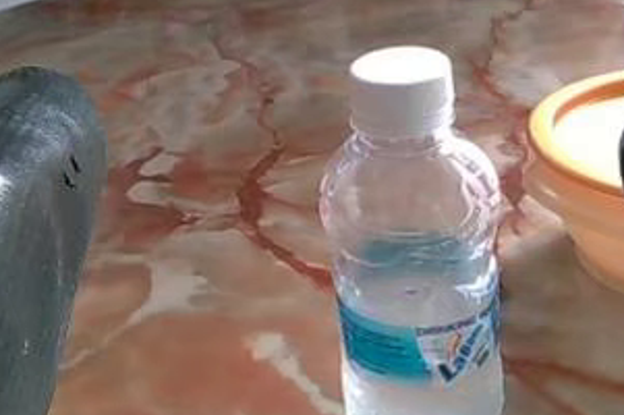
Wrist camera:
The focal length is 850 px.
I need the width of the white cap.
My estimate is 2.8 centimetres.

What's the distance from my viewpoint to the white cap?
Estimated at 22.8 centimetres.

